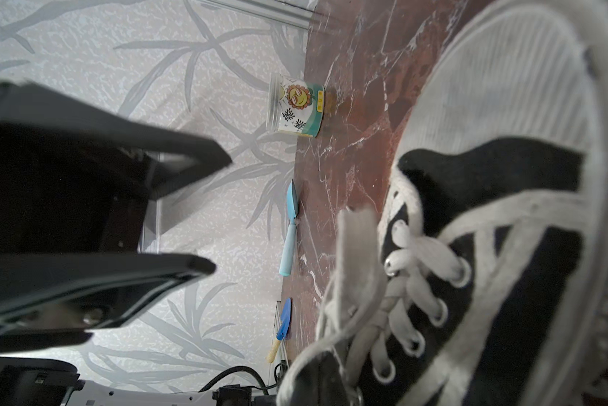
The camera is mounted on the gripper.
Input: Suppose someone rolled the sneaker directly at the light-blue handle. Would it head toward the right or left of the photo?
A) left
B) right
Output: A
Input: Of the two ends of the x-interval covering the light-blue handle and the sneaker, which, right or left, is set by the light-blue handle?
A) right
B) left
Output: B
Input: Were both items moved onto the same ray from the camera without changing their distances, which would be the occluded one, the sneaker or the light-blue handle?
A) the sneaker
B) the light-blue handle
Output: B
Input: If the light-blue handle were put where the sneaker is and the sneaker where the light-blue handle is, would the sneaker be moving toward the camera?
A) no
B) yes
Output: A
